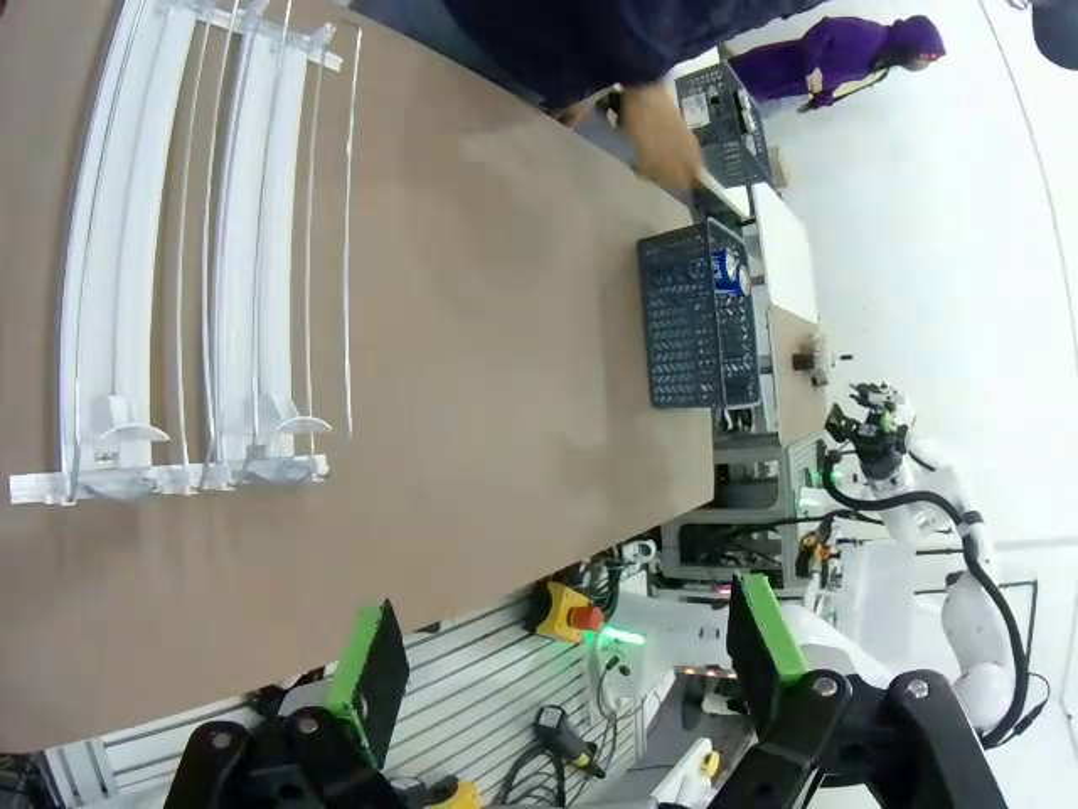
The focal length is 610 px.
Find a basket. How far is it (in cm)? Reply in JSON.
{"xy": [698, 329], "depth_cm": 91.0}
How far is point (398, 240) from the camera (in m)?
0.534
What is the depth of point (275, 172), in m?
0.418
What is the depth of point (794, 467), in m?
2.609
